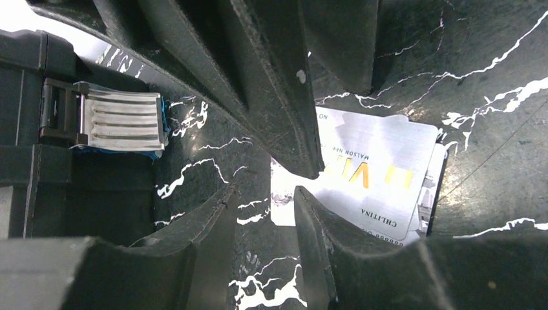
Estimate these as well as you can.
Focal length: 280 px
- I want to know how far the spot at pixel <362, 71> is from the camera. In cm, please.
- ~14.2 cm
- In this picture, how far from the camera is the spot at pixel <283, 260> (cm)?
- ~17.6 cm
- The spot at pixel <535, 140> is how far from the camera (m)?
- ~0.104 m
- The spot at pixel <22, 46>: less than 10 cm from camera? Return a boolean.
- False
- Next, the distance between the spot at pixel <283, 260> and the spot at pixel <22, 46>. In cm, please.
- ~27.2 cm
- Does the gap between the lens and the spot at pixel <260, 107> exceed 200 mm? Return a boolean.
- False
